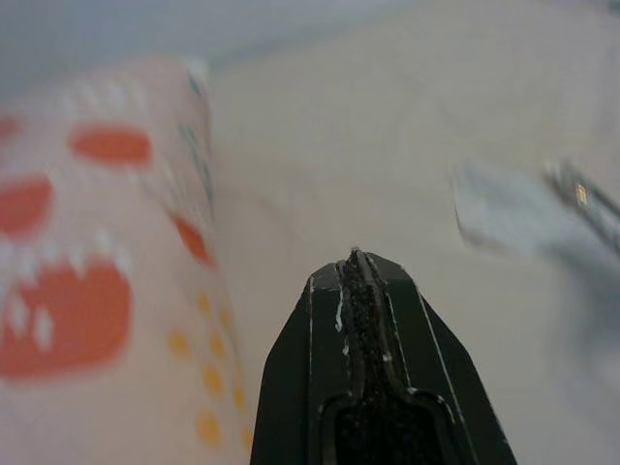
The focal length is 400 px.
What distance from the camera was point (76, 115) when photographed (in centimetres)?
34.0

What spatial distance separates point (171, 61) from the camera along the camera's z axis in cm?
52.6

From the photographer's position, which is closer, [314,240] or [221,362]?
[221,362]

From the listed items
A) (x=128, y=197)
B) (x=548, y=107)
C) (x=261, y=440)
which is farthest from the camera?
(x=548, y=107)

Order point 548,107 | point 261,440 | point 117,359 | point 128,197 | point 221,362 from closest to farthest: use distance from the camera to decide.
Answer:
point 261,440, point 117,359, point 221,362, point 128,197, point 548,107

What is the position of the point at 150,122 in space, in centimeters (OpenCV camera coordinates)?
(-15.0, -10.3, 36.1)

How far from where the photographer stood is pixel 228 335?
258mm

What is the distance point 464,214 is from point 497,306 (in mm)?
104

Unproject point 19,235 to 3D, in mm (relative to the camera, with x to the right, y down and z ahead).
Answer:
(-175, 1, 234)

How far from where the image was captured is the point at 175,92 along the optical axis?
1.486 ft

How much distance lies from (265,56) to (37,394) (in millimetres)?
773

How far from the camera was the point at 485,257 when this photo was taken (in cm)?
35.5

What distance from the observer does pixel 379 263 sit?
0.086 metres

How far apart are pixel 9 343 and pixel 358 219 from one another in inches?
12.05

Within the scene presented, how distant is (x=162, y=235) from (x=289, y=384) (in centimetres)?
21.8

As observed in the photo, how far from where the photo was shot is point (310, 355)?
0.219ft

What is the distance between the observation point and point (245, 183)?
1.626ft

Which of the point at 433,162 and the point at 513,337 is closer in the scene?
the point at 513,337

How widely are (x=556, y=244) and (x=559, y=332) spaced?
0.087 m

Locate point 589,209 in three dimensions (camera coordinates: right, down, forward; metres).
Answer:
(0.258, -0.023, 0.368)

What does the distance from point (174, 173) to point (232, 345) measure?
152mm

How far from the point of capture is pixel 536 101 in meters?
0.508
